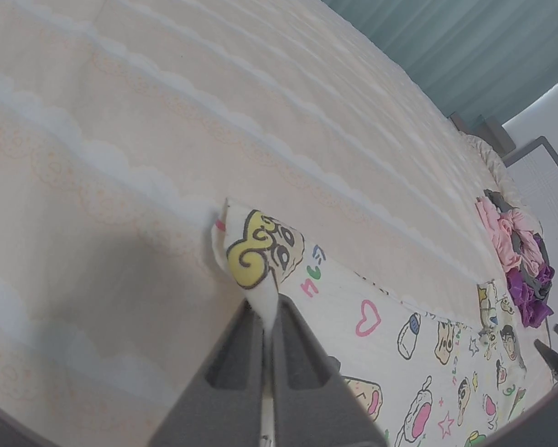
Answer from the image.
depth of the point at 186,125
12.8 centimetres
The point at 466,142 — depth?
106.1 centimetres
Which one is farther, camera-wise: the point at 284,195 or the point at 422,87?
the point at 422,87
